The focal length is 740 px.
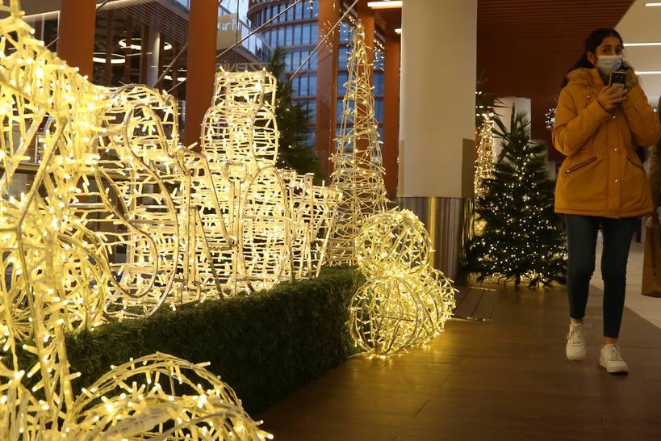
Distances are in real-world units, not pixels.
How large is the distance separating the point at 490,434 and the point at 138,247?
1532 millimetres

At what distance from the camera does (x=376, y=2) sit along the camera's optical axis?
1124 centimetres

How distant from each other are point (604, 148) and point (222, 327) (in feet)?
6.29

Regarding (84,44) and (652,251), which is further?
(84,44)

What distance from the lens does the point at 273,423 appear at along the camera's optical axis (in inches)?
103

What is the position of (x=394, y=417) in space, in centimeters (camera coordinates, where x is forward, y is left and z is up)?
(270, -23, -71)

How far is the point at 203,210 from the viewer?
3.72 meters

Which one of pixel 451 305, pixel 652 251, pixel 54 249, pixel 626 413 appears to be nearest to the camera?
pixel 54 249

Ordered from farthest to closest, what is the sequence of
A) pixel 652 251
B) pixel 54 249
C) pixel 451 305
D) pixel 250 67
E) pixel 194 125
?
pixel 250 67
pixel 194 125
pixel 451 305
pixel 652 251
pixel 54 249

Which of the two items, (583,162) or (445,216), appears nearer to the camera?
(583,162)

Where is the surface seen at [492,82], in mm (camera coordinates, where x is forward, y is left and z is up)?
(14936, -3304, 2802)

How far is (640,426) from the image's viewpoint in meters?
2.59

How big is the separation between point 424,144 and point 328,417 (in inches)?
191

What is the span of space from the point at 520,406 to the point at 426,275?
1.48m

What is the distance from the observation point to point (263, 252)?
11.3 feet

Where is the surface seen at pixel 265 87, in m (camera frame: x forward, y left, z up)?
(3.60, 0.32, 0.64)

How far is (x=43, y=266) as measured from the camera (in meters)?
1.60

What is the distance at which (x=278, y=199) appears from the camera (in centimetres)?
354

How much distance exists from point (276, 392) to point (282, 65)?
687 cm

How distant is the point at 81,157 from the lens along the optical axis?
68.8 inches

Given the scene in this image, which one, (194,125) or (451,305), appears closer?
(451,305)

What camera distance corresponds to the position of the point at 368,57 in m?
7.13

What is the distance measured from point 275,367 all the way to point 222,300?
43 cm
